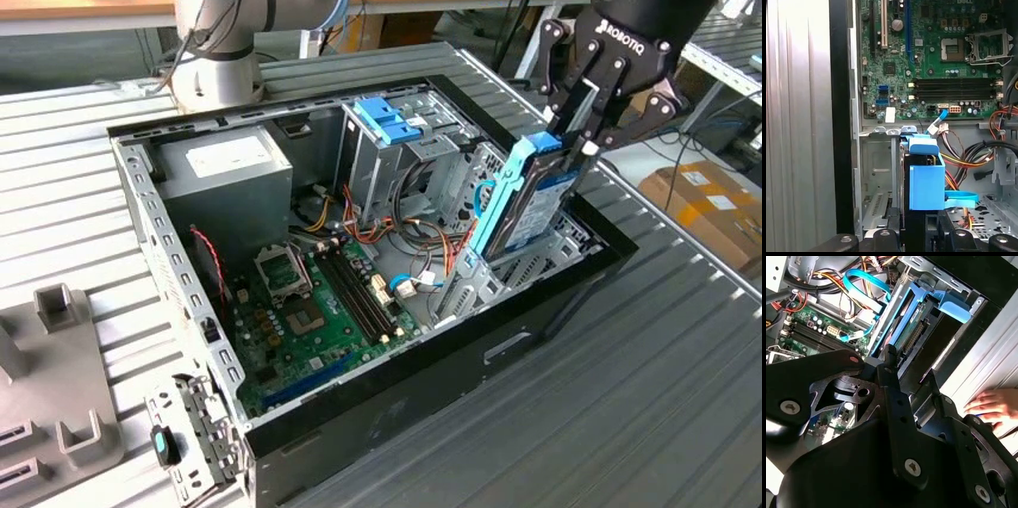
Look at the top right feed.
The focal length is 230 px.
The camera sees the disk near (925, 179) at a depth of 123 mm.
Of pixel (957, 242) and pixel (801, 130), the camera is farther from pixel (801, 130).
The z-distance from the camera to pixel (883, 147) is 413 mm.
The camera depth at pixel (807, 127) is 428 mm.
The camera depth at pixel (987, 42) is 382 mm.
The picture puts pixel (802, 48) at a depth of 424 mm.
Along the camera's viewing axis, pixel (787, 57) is 426 mm out.
